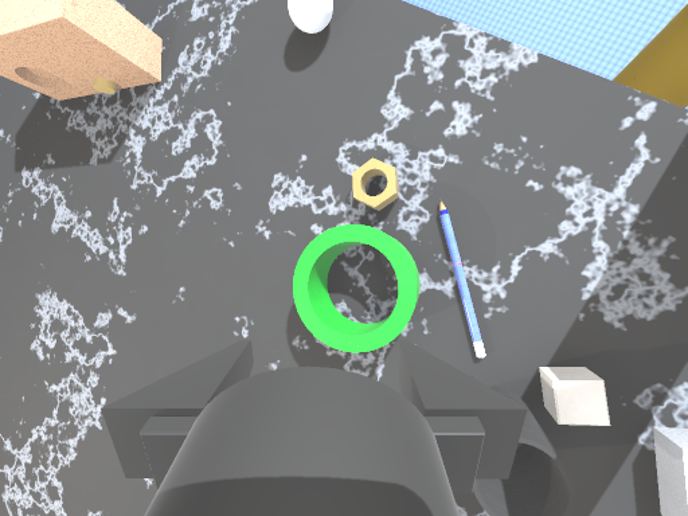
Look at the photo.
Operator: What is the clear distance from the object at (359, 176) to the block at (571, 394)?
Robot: 185 millimetres
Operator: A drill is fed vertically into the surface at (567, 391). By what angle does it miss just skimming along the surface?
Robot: 90°
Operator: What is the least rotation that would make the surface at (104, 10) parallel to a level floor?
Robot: 90°
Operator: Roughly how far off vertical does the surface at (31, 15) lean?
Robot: 90°
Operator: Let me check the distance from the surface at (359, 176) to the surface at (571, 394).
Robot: 233 millimetres
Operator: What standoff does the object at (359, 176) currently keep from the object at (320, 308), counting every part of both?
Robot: 19 millimetres
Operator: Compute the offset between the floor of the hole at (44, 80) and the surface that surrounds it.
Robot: 12 millimetres
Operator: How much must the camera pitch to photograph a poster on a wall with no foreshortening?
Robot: 73°
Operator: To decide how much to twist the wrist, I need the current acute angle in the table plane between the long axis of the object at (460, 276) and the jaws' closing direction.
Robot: 76°
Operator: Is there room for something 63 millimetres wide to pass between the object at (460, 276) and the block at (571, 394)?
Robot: no
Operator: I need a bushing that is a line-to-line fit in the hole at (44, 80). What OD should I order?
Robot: 49 millimetres
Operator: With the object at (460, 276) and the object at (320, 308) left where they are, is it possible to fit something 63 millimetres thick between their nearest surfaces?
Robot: no
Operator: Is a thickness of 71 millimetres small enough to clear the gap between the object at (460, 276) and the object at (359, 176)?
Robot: no
